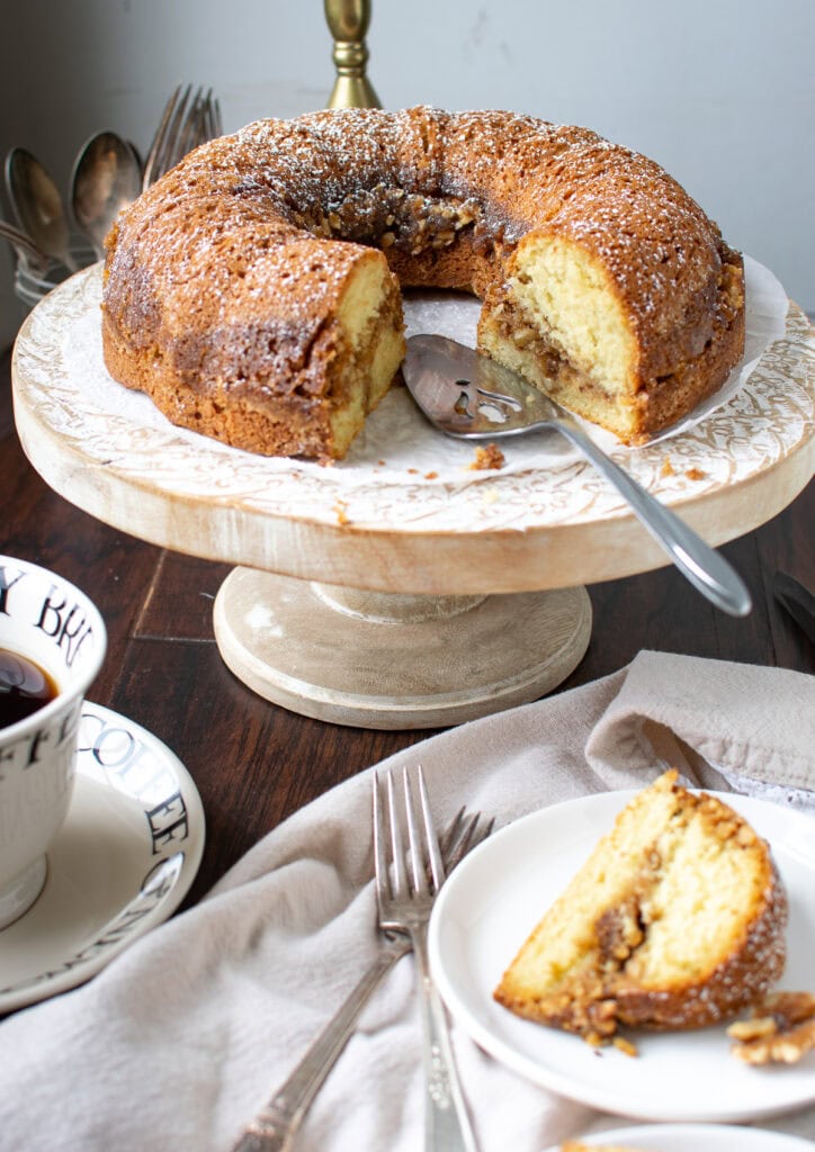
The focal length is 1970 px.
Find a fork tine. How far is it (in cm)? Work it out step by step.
Position in the image: (379, 844)
Edge pixels: (377, 772), (381, 917)
Size in the image = √((381 − 377)² + (917 − 772)²) = 145 px
Real size ≈ 4.5 cm
Distance = focal length × real size ÷ size in the image = 1970 × 4.5 ÷ 145 = 61.1 cm
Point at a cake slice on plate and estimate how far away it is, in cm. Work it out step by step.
Position in the image: (656, 923)
Edge pixels: (527, 1017), (764, 843)
Size in the image = √((764 − 527)² + (1017 − 843)²) = 294 px
Real size ≈ 8.3 cm
Distance = focal length × real size ÷ size in the image = 1970 × 8.3 ÷ 294 = 55.6 cm
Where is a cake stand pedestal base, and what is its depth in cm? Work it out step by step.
Position in the image: (397, 648)
Edge pixels: (218, 640), (581, 655)
Size in the image = √((581 − 218)² + (655 − 640)²) = 363 px
Real size ≈ 13.3 cm
Distance = focal length × real size ÷ size in the image = 1970 × 13.3 ÷ 363 = 72.2 cm
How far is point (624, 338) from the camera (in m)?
0.705
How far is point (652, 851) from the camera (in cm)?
57.0
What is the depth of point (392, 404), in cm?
73.6
